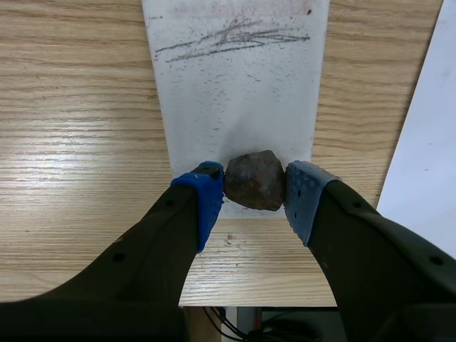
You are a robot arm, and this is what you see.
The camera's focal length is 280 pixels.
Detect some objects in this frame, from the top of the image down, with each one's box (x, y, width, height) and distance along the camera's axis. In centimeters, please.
- white paper sheet: [378, 0, 78, 258], 14.3 cm
- white paper sheet: [142, 0, 186, 177], 10.2 cm

